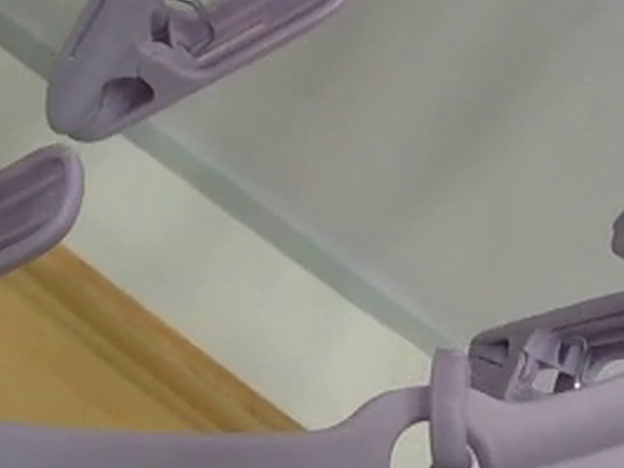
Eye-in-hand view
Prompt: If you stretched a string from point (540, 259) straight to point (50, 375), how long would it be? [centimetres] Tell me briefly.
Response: Best guess: 30.2 cm.

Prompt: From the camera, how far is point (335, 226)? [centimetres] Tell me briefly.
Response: Close to 62.5 cm.

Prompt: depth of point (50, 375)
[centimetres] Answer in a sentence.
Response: That's 48.9 cm.

